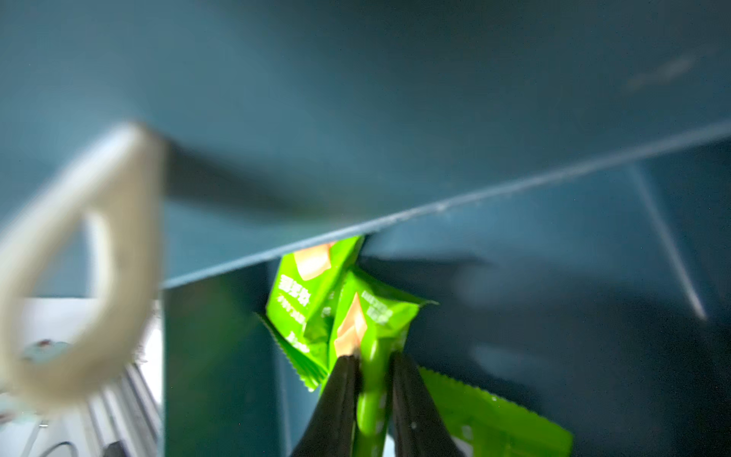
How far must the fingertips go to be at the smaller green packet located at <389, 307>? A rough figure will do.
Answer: 3 cm
